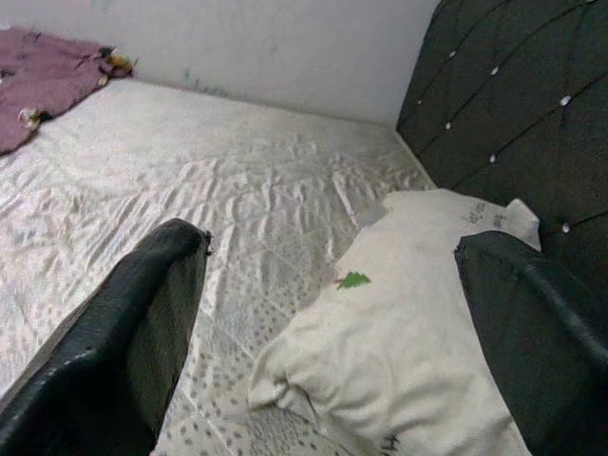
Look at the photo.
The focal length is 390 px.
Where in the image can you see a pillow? x=408, y=323
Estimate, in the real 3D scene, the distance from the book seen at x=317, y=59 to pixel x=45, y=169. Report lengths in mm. I don't see any book in this image.
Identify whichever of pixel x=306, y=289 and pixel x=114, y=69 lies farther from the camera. Pixel x=114, y=69 is further.
